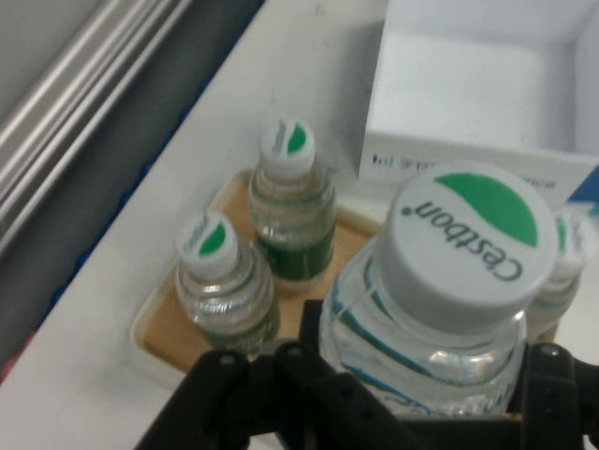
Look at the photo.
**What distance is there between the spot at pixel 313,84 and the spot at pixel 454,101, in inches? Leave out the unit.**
5.5

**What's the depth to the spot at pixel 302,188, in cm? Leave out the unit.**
33.9

